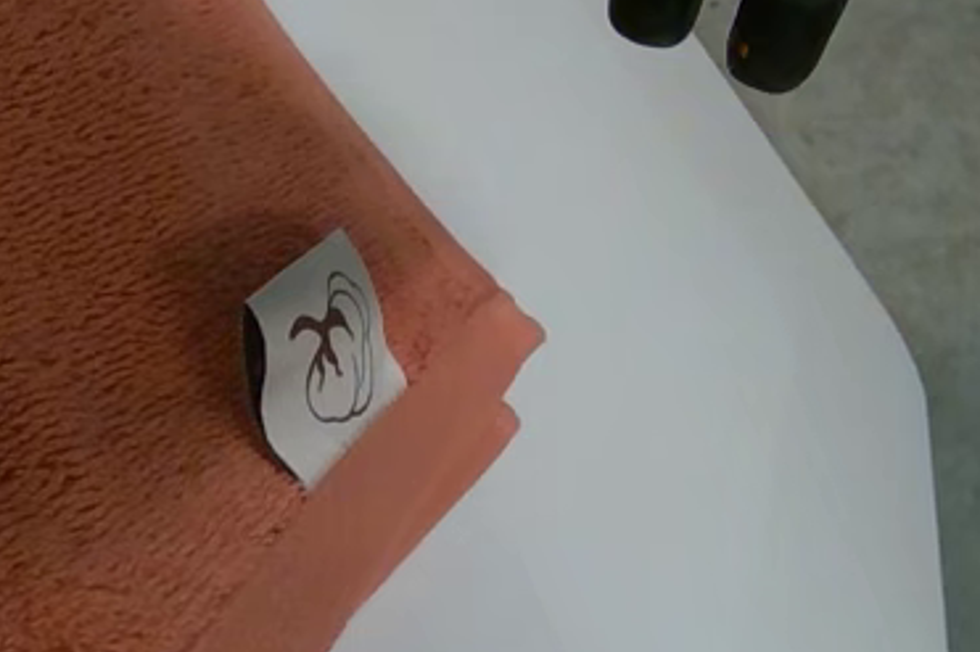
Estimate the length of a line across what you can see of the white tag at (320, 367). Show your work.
True span ≈ 3.2 cm
Edge pixels: (287, 268), (347, 446)
Span in pixels = √((347 − 287)² + (446 − 268)²) = 188 px
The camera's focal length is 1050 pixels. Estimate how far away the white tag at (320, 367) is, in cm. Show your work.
Distance = focal length × true span / span in pixels = 1050 × 3.2 / 188 = 17.9 cm
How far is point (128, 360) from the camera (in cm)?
15.6
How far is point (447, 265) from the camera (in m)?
0.236
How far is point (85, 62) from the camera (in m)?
0.180
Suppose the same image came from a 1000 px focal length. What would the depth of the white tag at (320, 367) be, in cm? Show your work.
Distance = focal length × true span / span in pixels = 1000 × 3.2 / 188 = 17.0 cm
